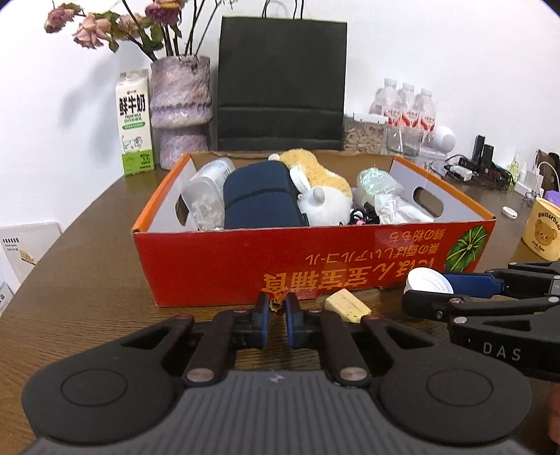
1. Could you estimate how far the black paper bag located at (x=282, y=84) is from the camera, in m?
It's 0.448 metres away.
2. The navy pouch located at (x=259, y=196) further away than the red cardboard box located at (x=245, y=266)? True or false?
True
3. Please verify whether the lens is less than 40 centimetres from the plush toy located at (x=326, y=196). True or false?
True
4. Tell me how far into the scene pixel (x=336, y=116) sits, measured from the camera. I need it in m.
The camera is 0.484 metres from pixel (x=336, y=116).
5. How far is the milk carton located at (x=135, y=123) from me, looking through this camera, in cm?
Estimated at 45.5 centimetres.
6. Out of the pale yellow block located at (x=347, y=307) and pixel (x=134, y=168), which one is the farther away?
That's pixel (x=134, y=168).
